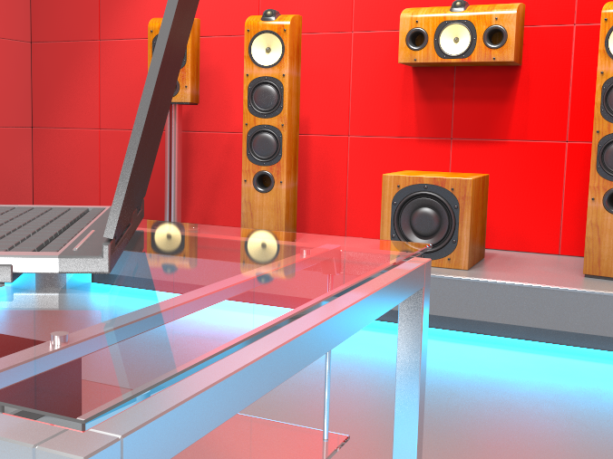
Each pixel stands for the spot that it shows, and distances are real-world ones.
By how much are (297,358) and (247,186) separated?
3.09m

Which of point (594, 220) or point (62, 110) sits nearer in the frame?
point (594, 220)

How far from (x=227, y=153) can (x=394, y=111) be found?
0.92 metres

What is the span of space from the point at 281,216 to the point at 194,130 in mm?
999

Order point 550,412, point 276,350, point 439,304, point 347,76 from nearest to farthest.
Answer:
point 276,350
point 550,412
point 439,304
point 347,76

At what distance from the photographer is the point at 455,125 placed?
12.3 feet

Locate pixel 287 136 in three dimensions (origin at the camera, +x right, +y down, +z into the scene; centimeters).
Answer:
(-8, -41, 352)

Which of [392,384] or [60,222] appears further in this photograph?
[392,384]

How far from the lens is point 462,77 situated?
372 centimetres

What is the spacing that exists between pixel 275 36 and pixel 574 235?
5.15 feet

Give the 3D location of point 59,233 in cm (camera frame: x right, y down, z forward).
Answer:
(-22, 0, 69)

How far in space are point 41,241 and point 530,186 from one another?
3270 mm

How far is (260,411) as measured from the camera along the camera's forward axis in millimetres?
2261

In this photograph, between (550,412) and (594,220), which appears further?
(594,220)

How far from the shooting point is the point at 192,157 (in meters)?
4.31

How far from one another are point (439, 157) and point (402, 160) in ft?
0.58

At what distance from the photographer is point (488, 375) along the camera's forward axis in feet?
8.80

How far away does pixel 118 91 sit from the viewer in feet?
14.6

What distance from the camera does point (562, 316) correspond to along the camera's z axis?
114 inches

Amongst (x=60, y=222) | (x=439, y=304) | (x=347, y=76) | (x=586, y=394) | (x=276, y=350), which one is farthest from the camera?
(x=347, y=76)

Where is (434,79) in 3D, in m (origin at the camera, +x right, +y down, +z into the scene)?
(0.59, -0.70, 3.76)

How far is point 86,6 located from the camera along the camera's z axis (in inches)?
176

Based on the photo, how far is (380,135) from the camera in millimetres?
3894
